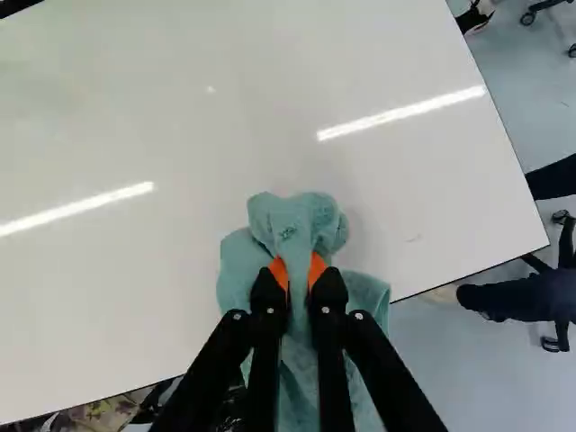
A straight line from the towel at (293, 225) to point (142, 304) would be 0.249 m long.
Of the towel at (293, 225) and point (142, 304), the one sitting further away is point (142, 304).
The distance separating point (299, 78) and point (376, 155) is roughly 0.151 m.
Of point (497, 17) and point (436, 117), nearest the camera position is point (436, 117).
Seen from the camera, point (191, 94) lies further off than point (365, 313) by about 0.168 m.
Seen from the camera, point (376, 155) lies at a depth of 0.293 m.
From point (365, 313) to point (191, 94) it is 0.339 m.
